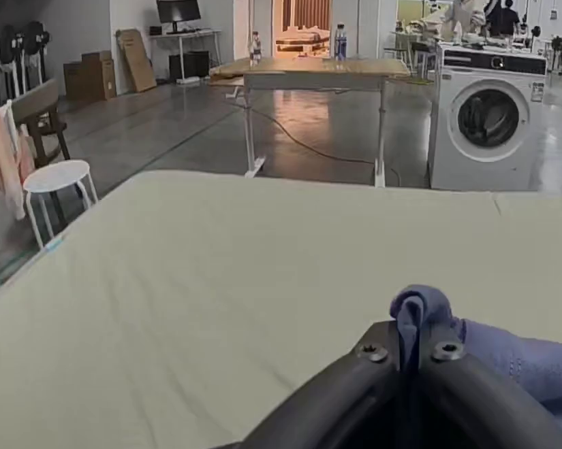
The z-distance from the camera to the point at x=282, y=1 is 6.58 m.
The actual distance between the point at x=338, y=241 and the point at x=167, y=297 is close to 0.33 m.
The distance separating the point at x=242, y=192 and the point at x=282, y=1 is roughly 6.96 m.
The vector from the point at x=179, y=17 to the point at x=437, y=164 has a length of 4.87 m.
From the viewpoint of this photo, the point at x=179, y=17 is 5.20 m away.
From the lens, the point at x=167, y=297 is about 0.62 m away.
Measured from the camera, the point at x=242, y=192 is 0.94 m away.
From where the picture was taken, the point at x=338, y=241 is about 0.73 m away.
